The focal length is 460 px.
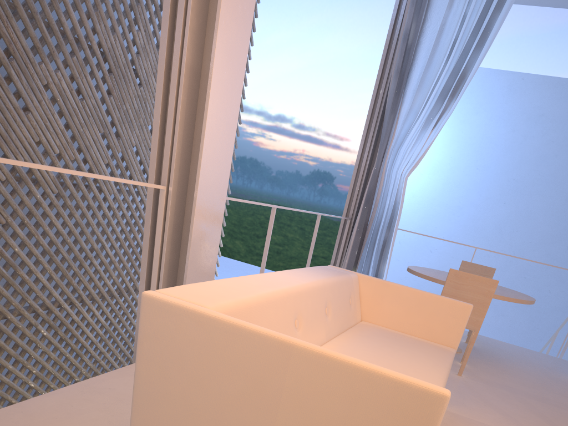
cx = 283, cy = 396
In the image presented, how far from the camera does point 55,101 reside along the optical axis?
102 inches

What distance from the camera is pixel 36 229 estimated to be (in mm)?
2749

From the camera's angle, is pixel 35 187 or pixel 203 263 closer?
pixel 203 263

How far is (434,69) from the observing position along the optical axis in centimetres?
244

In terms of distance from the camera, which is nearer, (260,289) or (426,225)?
(260,289)

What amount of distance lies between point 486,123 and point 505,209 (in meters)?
1.40

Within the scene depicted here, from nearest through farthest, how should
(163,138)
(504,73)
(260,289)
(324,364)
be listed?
(324,364)
(260,289)
(163,138)
(504,73)

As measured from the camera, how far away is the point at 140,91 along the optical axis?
316 centimetres

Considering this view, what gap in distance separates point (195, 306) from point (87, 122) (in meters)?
2.80

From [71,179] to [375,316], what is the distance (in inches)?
94.5

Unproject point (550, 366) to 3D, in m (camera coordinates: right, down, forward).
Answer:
(1.45, -0.16, 2.49)

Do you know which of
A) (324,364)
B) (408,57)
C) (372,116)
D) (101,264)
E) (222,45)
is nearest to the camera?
(324,364)

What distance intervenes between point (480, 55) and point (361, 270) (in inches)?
48.7

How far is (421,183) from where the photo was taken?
8.16 meters

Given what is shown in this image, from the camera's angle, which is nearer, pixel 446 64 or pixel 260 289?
pixel 260 289

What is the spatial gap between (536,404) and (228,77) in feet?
5.11

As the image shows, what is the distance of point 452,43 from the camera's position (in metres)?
2.41

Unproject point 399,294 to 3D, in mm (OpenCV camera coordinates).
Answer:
(379, -335, 1495)

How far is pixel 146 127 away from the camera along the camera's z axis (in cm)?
332

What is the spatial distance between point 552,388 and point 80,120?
301 centimetres

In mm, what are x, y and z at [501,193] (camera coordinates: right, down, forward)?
(3688, -3432, 7730)

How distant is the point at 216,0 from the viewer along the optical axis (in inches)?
43.1

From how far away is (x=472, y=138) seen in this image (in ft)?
25.2
